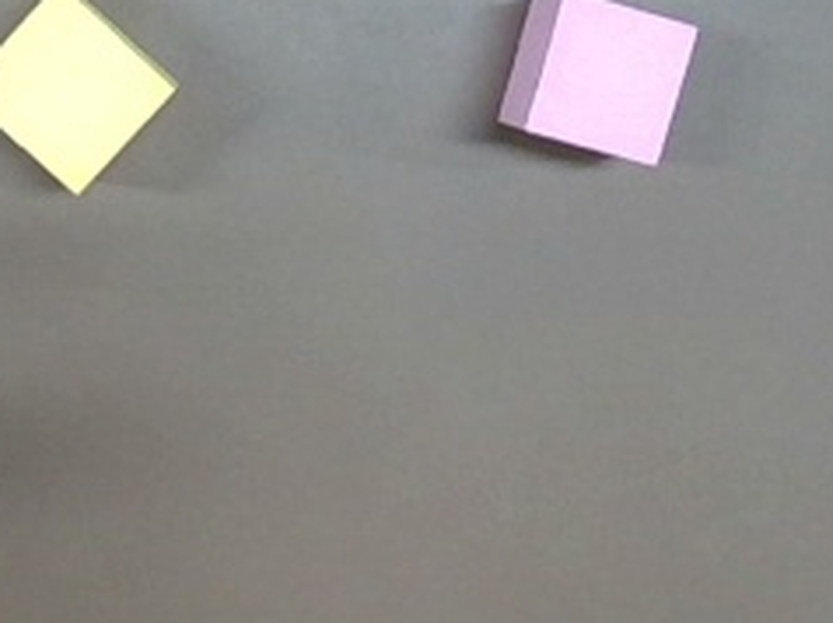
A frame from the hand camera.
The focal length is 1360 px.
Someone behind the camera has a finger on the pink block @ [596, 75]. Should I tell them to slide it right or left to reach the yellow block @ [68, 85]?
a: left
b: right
a

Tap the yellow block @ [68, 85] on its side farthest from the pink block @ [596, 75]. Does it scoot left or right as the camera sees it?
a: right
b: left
a

